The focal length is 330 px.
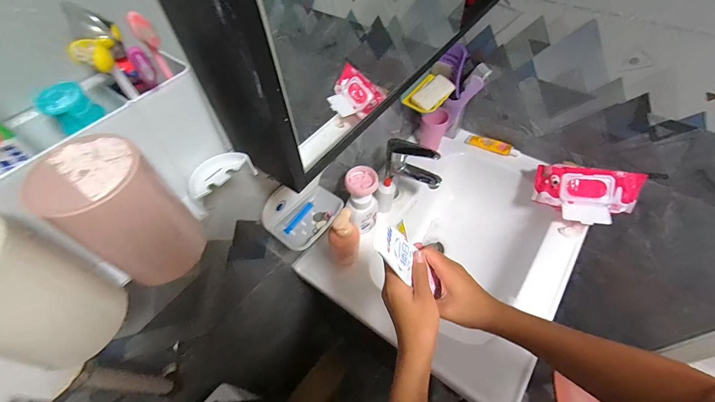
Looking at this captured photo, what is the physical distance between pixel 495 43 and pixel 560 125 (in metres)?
0.236

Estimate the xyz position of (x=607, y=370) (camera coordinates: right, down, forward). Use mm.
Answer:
(262, 178, 342)

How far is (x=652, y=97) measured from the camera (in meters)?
0.600

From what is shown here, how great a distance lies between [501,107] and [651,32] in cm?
29.2

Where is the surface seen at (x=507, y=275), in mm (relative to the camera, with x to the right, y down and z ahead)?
(388, 192, 847)

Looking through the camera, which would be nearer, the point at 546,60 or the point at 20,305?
the point at 20,305

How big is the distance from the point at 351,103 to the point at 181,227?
0.740m

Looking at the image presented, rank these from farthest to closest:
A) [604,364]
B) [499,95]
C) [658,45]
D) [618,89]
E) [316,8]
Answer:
[316,8]
[499,95]
[618,89]
[658,45]
[604,364]

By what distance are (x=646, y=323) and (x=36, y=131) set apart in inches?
50.62

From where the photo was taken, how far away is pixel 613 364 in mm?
337

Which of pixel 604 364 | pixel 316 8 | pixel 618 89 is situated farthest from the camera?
pixel 316 8

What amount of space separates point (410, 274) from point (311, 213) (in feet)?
0.816

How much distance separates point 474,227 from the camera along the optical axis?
2.845 ft

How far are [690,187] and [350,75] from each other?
2.708 ft

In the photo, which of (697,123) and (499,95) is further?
(499,95)

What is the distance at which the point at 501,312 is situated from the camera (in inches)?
15.25

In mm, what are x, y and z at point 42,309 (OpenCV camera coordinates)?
(-196, 67, 203)

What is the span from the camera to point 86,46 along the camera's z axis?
8.24 inches

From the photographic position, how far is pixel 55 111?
21.6 centimetres

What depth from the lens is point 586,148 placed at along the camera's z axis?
29.16 inches

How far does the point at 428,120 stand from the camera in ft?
2.614

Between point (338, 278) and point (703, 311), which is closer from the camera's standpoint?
point (338, 278)

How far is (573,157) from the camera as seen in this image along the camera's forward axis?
30.55 inches
